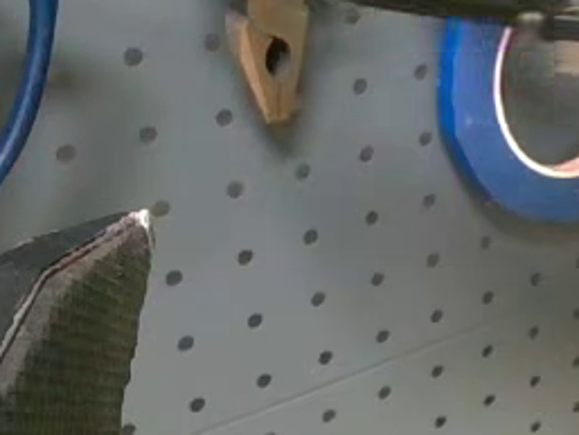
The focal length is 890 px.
- Find how much deeper the spot at pixel x=573, y=192 is than the spot at pixel x=248, y=120 in this image. Answer in m.
- My estimate is 0.057m.
- depth from camera for the spot at pixel x=174, y=386
Answer in m.
- Close to 0.311m.
- How much distance lies between the spot at pixel x=483, y=170 and the spot at pixel x=174, y=386, point to point (m)?
- I get 0.132m.
- The spot at pixel x=239, y=298 is less than 0.5m from camera, true? Reply YES or NO.
- YES.
